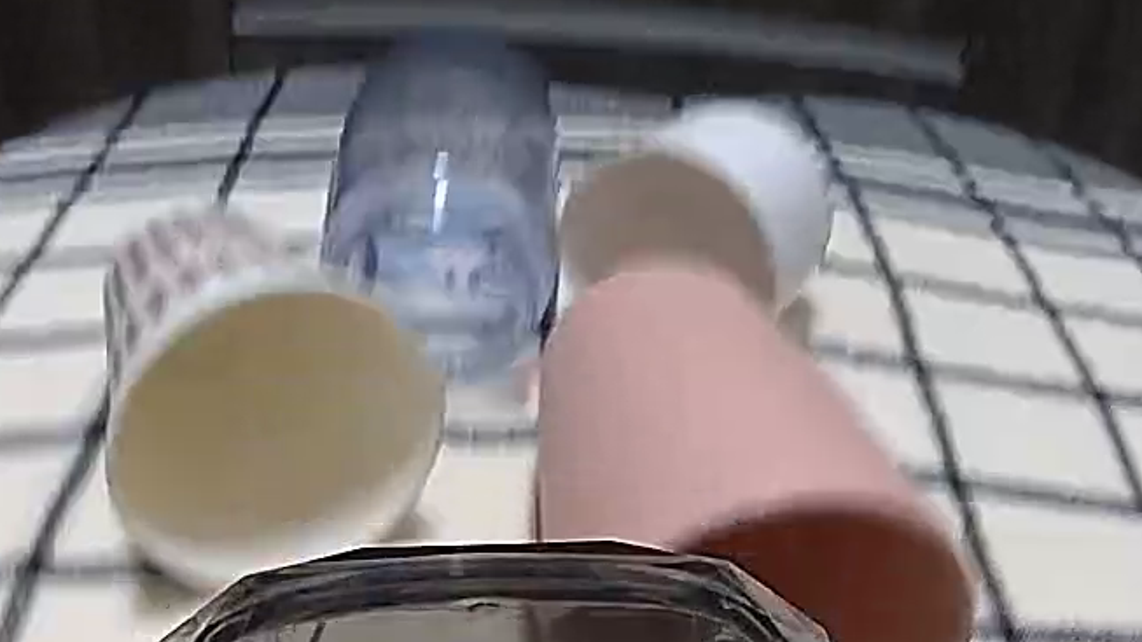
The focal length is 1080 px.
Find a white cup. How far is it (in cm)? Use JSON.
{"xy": [277, 417], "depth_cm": 22.4}
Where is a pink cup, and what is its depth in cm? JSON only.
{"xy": [684, 425], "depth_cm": 18.3}
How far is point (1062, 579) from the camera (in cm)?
24.5
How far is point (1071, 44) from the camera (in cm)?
74.9
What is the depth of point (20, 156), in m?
0.429
